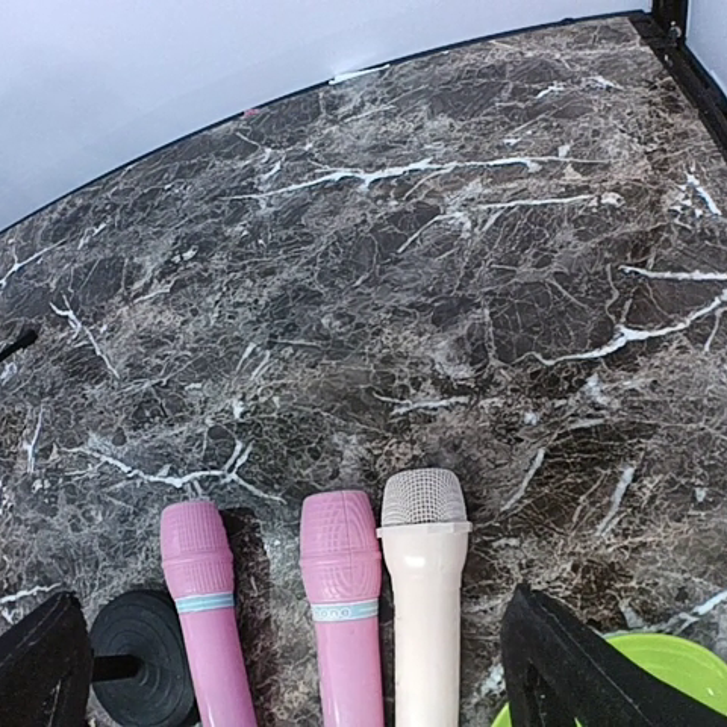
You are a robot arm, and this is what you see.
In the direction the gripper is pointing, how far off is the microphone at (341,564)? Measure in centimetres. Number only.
12.1

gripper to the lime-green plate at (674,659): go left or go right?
right

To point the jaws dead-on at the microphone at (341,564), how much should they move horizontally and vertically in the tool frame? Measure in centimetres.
right by 2.3 and down by 11.4

